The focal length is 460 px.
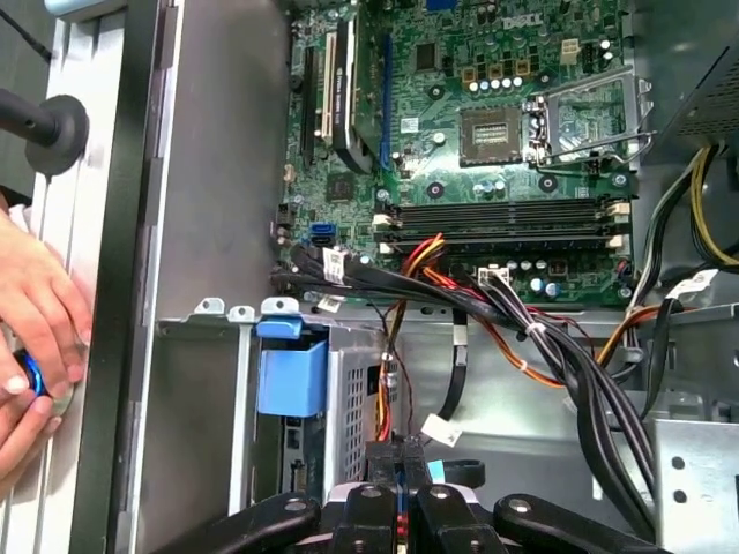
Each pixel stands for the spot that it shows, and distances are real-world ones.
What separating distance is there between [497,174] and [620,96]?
8.9 cm

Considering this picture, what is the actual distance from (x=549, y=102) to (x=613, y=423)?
209 mm

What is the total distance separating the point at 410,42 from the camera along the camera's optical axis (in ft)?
1.124

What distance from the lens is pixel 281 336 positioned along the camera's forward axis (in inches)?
7.28

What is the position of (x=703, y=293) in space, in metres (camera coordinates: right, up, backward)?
(0.143, -0.005, -0.192)

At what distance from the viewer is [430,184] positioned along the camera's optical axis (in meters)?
0.324

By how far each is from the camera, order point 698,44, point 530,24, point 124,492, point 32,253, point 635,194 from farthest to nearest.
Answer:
point 32,253 > point 530,24 > point 635,194 > point 698,44 > point 124,492

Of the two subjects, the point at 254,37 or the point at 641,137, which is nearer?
the point at 641,137

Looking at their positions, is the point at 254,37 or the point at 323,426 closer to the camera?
the point at 323,426

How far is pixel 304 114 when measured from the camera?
35.0 cm

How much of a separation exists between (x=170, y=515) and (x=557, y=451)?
0.231 m

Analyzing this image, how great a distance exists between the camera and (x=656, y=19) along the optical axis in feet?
0.851

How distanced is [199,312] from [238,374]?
0.033 m

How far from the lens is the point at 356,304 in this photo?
28.7 centimetres

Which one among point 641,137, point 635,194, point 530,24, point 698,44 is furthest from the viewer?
point 530,24

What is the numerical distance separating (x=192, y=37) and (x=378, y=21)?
0.137m

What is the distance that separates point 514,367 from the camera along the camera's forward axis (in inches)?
12.13

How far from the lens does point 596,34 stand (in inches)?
11.93

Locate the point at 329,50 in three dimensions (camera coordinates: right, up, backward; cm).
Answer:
(-2.8, 17.5, -34.5)

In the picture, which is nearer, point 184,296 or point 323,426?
point 323,426

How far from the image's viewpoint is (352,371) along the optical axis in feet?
0.721

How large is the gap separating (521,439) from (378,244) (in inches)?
6.42

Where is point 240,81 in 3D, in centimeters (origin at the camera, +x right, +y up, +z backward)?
(-8.4, 13.3, -30.1)
